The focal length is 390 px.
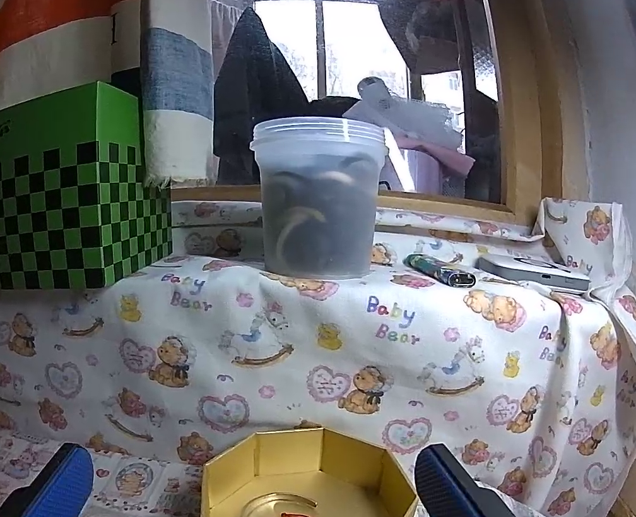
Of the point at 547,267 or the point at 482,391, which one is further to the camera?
the point at 547,267

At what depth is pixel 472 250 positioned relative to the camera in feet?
1.11

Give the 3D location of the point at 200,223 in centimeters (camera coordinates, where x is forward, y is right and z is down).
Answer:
(33.7, -10.4, -3.4)

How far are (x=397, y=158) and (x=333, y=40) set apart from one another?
1240 millimetres

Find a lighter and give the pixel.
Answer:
(438, 270)

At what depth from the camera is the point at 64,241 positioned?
20.3cm

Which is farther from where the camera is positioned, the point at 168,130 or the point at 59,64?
the point at 59,64

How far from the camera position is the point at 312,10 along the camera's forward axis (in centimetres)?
137.4

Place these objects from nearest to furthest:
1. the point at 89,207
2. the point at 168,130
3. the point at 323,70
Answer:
the point at 89,207
the point at 168,130
the point at 323,70

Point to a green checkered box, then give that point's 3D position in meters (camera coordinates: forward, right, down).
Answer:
[47, 206], at (0.198, -0.164, -0.041)

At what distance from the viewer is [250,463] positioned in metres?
0.23

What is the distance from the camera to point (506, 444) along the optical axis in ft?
0.81

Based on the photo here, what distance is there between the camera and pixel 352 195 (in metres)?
0.25

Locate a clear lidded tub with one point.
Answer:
(318, 199)

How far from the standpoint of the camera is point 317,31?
4.553ft

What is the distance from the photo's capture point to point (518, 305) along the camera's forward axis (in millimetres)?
235

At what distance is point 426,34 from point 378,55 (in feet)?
0.74

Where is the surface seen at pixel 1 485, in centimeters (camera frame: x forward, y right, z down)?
(17.0, -22.3, 15.3)

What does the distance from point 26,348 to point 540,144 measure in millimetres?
541

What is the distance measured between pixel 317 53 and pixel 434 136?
120.1 centimetres
